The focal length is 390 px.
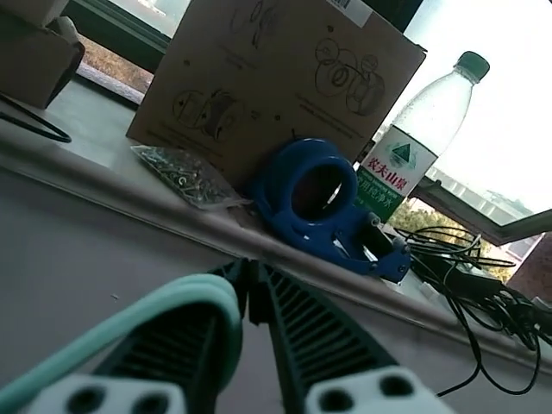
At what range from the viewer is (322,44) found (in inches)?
13.70

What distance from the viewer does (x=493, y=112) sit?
753 mm

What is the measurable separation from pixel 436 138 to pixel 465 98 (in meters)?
0.059

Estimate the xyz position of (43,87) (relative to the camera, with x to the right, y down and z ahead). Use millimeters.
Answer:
(-184, -91, 296)

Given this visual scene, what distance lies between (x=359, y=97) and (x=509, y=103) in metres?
0.521

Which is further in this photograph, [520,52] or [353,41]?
[520,52]

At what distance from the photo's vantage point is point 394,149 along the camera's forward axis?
47.8 cm

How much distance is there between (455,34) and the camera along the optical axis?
2.194 feet

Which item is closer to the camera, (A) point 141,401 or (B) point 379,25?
(A) point 141,401

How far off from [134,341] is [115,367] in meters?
0.011

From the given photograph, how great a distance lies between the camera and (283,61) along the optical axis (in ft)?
1.131

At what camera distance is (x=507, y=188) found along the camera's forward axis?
2.735ft

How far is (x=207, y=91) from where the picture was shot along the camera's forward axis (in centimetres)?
35.0

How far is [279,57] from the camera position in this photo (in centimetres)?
34.3

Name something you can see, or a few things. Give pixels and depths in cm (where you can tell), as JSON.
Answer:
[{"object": "blue tape dispenser", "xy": [323, 208]}, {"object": "water bottle", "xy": [418, 147]}, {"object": "cardboard box", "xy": [268, 78], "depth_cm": 35.0}]

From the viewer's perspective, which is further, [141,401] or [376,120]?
[376,120]

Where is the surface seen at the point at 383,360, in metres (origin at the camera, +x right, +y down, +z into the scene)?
(0.022, 0.034, 0.086)

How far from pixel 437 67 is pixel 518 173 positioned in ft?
1.041
